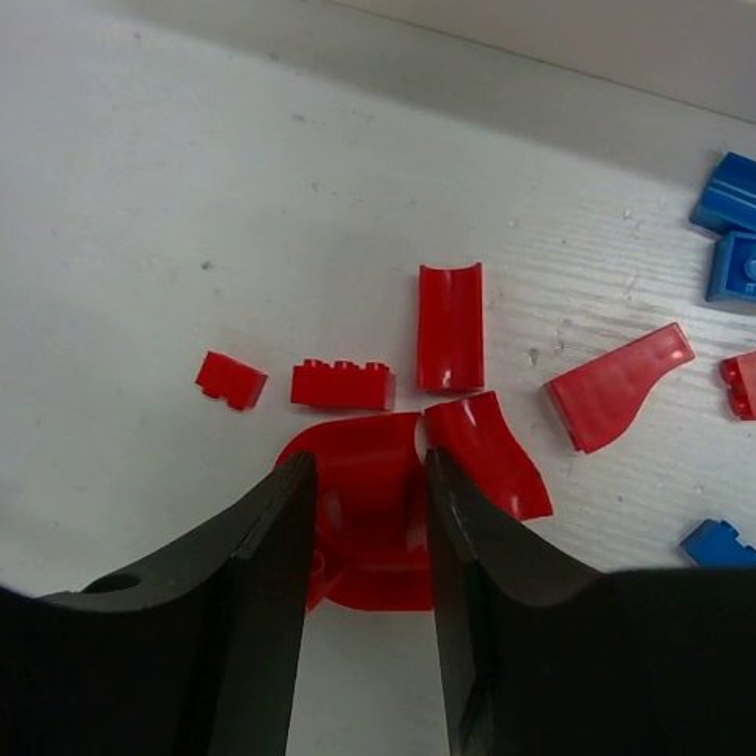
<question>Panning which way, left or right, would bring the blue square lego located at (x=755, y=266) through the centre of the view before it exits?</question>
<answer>right</answer>
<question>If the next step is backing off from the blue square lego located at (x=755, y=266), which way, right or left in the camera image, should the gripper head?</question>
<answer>left</answer>
